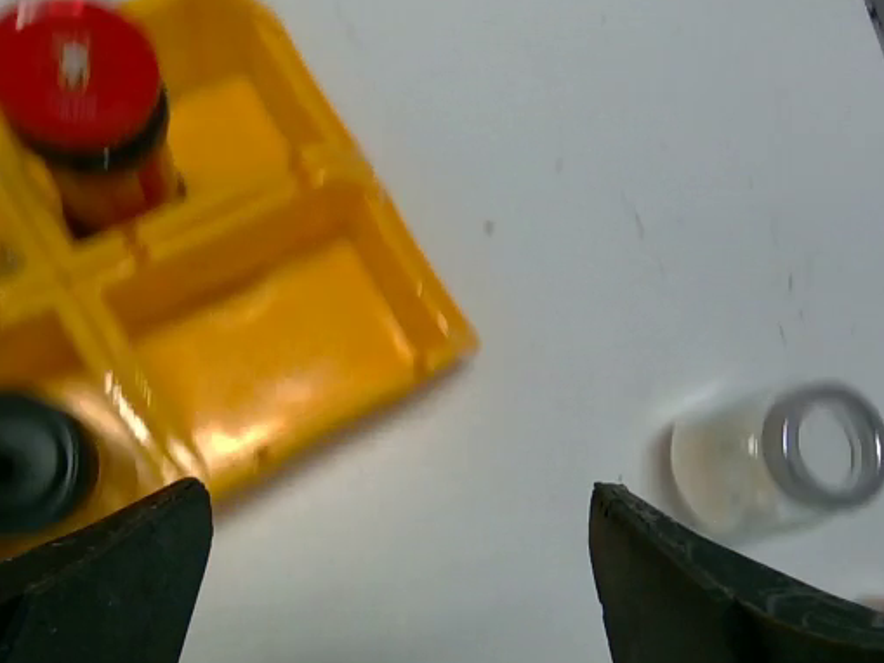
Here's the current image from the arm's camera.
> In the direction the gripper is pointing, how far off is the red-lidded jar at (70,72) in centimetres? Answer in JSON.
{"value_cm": 18}
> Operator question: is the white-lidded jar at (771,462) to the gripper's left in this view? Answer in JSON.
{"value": false}
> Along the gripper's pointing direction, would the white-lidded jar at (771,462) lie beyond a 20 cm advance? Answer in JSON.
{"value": false}
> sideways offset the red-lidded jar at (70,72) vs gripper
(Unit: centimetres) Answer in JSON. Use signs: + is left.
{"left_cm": 13}
